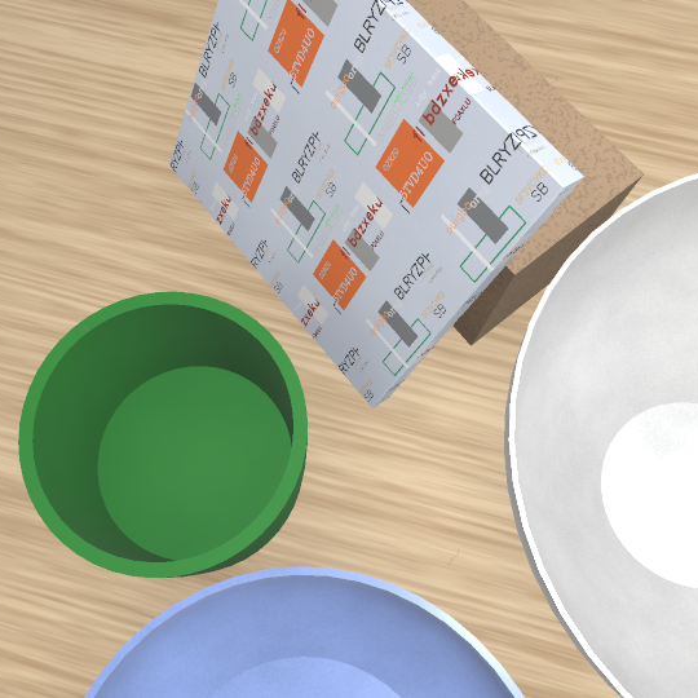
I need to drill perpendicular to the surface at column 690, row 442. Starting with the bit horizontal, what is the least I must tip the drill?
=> About 90 degrees.
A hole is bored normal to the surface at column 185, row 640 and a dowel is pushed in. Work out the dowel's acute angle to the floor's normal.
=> About 52 degrees.
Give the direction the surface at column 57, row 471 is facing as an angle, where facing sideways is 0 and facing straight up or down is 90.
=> About 2 degrees.
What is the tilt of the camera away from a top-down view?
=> About 17 degrees.
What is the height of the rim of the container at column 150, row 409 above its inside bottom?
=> About 2.4 inches.
